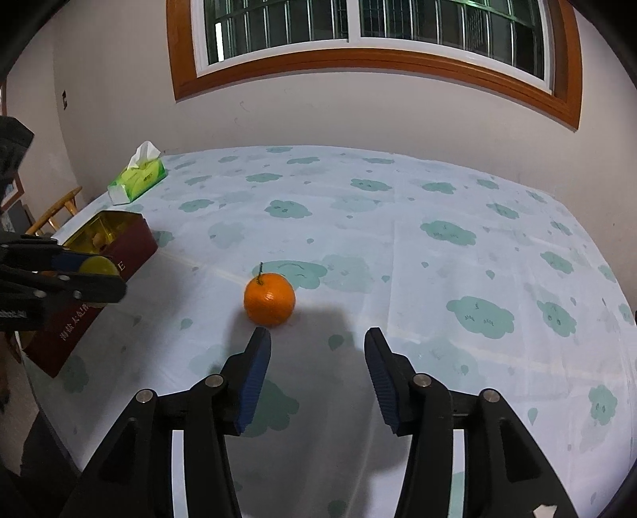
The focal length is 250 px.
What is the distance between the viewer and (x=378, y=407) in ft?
0.44

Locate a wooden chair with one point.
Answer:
(56, 211)

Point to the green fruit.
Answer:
[98, 266]

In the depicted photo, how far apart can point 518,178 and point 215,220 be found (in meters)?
0.84

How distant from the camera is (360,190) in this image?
347 millimetres

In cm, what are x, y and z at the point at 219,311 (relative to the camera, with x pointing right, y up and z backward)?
(-8.3, -3.5, -19.6)

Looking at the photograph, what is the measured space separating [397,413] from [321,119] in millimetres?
810

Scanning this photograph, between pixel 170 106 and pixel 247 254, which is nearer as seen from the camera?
pixel 247 254

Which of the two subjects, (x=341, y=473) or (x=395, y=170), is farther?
(x=395, y=170)

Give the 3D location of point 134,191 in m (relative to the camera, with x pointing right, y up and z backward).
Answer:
(-0.408, 0.177, -0.416)

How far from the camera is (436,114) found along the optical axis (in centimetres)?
54.4

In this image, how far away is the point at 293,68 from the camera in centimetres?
57.8

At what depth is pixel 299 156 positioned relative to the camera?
0.49m

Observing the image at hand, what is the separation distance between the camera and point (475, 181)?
1.287 feet

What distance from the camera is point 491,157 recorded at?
1.790 ft

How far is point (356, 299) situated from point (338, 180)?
248 mm

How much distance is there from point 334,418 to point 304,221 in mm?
221

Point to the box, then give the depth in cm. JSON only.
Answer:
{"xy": [120, 247], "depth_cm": 21.4}

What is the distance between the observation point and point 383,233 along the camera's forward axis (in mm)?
266

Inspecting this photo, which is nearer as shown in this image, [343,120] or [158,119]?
[343,120]
